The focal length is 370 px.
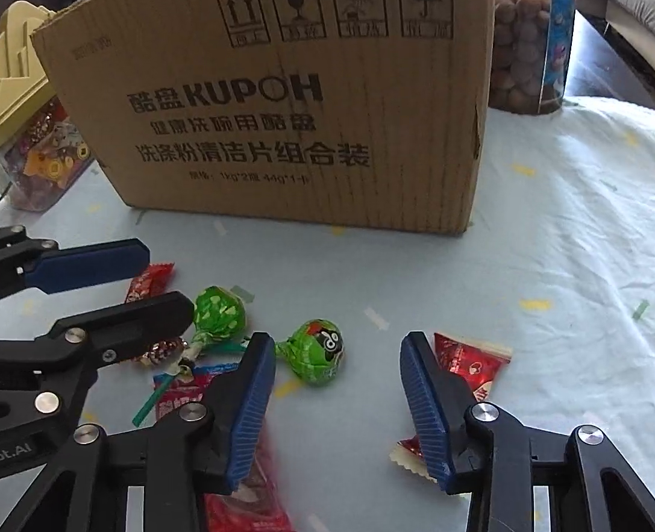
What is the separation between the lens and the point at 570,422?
0.390ft

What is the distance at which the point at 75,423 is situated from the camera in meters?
0.079

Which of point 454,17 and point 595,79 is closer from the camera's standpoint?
point 454,17

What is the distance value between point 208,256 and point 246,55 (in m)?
0.117

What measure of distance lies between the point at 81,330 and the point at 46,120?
0.276 metres

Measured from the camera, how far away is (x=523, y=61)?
208 mm

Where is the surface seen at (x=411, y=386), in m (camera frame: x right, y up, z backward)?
(0.025, -0.036, -0.106)

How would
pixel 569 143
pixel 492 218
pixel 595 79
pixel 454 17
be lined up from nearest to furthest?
pixel 454 17 < pixel 492 218 < pixel 569 143 < pixel 595 79

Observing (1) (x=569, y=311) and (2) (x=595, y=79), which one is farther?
(2) (x=595, y=79)

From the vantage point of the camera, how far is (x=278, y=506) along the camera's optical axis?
4.53 inches

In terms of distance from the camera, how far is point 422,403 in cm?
9.1

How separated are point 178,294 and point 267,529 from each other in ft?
0.310

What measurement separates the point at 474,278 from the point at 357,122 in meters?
0.091

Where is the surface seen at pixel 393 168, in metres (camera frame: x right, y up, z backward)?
(0.029, 0.042, -0.154)

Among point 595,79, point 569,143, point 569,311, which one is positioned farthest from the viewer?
point 595,79

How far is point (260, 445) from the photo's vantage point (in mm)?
132

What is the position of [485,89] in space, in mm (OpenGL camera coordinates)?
(57, 63, -114)

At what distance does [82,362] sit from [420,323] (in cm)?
13.4

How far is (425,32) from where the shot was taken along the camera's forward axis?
3.89 inches

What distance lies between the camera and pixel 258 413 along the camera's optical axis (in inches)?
3.84

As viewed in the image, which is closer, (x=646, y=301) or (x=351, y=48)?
(x=351, y=48)

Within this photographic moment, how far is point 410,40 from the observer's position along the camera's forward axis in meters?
0.103

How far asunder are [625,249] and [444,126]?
0.435ft
